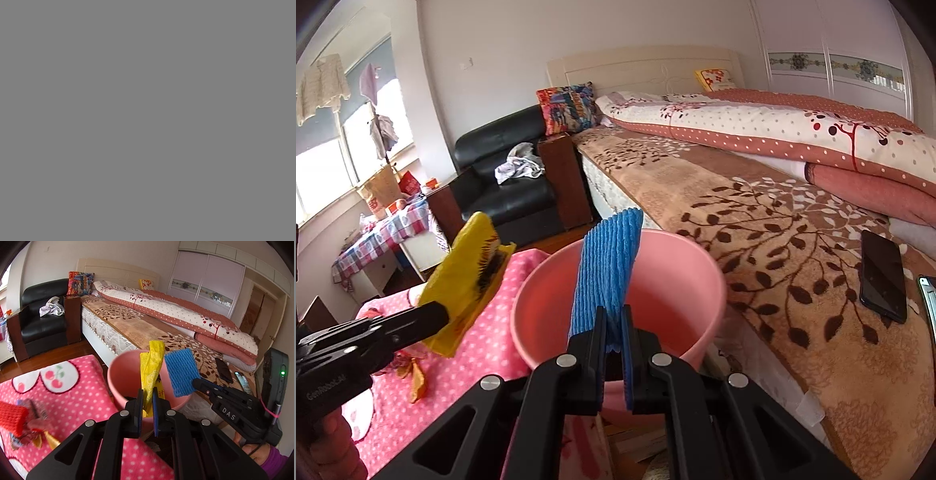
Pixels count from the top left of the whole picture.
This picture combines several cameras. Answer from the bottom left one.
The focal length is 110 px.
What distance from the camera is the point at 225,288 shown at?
1.595m

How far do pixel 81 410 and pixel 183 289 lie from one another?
302.1cm

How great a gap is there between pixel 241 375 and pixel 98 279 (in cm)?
194.4

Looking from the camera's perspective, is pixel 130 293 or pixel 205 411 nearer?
pixel 205 411

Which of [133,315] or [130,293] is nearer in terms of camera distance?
[133,315]

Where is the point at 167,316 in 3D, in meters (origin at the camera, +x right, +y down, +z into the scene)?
(0.117, -0.273, 0.623)

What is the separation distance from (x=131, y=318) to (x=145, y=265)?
1.957m

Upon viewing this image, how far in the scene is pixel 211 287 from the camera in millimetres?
1803

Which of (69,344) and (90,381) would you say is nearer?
(90,381)

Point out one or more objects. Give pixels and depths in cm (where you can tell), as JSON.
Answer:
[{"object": "yellow plastic wrapper", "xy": [151, 366], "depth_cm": 12.5}, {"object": "pink blanket", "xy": [73, 388], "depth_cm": 22.4}, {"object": "red foam net", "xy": [11, 417]}, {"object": "pink bin", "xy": [119, 377], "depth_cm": 31.8}, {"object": "black armchair", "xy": [42, 322]}]

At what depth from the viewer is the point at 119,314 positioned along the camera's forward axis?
0.681 metres

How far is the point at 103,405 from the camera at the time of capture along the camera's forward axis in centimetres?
21.2

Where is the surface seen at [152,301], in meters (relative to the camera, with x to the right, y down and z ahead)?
(0.037, -0.410, 0.690)

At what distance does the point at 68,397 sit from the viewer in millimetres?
203

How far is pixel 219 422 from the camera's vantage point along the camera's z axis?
0.333 m

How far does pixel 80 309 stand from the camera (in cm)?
93.9

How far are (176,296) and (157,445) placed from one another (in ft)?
9.871

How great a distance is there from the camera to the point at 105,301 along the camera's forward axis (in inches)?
37.55
